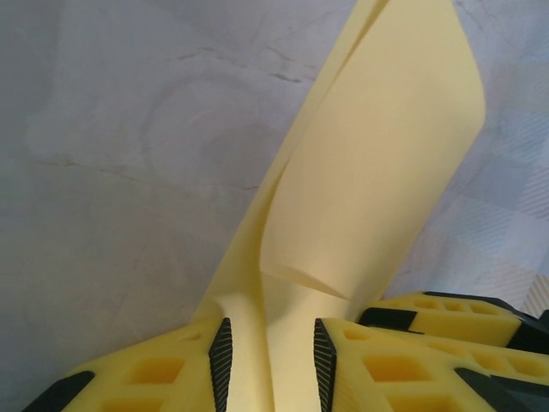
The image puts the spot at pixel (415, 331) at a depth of 144 mm.
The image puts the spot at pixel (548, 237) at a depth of 458 mm.
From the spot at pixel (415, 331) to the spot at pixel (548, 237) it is 449 mm.
